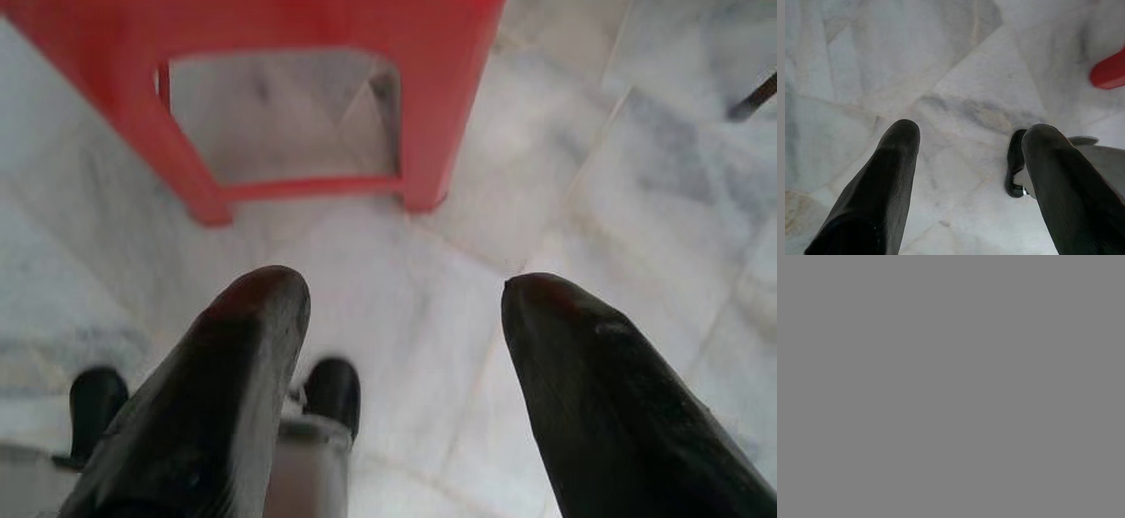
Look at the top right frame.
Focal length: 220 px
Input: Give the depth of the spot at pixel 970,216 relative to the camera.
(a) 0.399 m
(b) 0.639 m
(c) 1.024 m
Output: b
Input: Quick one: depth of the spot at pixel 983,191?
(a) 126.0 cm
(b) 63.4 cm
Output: b
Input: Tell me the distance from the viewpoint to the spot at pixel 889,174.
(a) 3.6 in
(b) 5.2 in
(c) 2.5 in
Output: c
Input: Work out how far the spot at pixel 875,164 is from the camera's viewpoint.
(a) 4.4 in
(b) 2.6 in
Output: b
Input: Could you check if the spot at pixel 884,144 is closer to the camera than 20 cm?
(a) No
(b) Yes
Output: b
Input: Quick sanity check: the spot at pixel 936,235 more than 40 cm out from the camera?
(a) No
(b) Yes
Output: b
